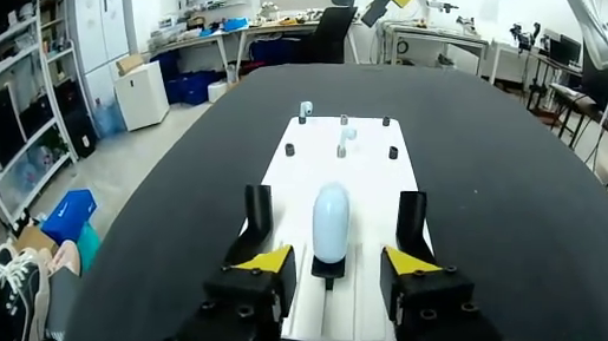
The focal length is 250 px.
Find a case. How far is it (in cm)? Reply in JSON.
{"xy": [332, 220], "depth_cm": 14.3}
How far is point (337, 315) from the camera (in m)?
0.138
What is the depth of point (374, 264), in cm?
17.2
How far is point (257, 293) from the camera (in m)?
0.068
